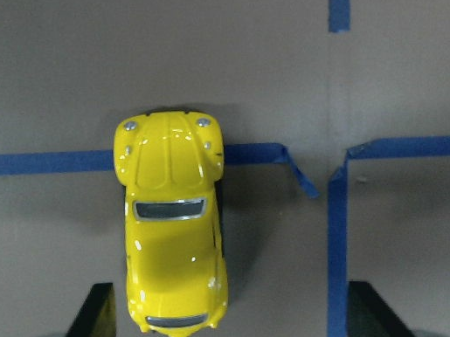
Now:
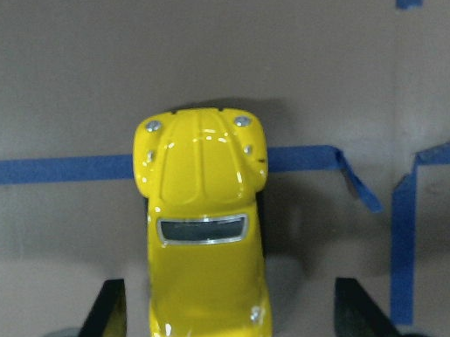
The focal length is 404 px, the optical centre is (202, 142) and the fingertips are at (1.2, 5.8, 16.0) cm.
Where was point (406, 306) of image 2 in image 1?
[342, 276]
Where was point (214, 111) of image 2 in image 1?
[181, 113]
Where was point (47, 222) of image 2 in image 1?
[39, 207]
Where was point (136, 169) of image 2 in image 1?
[116, 162]
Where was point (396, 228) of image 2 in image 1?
[331, 211]
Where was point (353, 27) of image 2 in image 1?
[294, 46]
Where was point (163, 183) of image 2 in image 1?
[138, 173]
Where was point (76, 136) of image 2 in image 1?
[64, 134]
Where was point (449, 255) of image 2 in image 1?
[375, 234]
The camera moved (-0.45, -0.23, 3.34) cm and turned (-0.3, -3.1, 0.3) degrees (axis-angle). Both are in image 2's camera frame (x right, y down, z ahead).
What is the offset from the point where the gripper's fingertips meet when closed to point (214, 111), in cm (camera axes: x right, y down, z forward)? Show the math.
Same point in image 1: (181, 113)
Lens distortion: small, but there's too little parallax to triangulate reliably
Depth by eye ~ 14.9 cm
Right of the camera = (x - centre x) * depth / focal length = (214 - 202) * 14.9 / 404 = 0.4 cm
Down from the camera = (y - centre y) * depth / focal length = (111 - 142) * 14.9 / 404 = -1.1 cm
From the fingertips = (right, down, depth) - fingertips = (0.4, -1.1, 14.9) - (1.2, 5.8, 16.0) = (-0.8, -6.9, -1.1) cm
Between the fingers? no
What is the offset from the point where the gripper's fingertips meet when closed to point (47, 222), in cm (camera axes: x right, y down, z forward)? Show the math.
Same point in image 1: (39, 207)
Lens distortion: small
With the camera's turn undone = (39, 207) rotated by (0.3, 3.1, -0.3) degrees = (64, 204)
Shift in y = 204 - 222 = -18 px
Pixels from centre = 204 - 142 = 62 px
Depth = (focal length * move down - pixels from centre * move ahead) / shift = (404 * (-0.23) - 62 * 3.34) / (-18) = (-92.92 - 207.08) / (-18) = -300 / (-18) = 16.7 cm
Right of the camera = (x - centre x) * depth / focal length = (47 - 202) * 16.7 / 404 = -6.4 cm
Down from the camera = (y - centre y) * depth / focal length = (222 - 142) * 16.7 / 404 = 3.3 cm
From the fingertips = (right, down, depth) - fingertips = (-6.4, 3.3, 16.7) - (1.2, 5.8, 16.0) = (-7.6, -2.5, 0.7) cm
Between the fingers? no
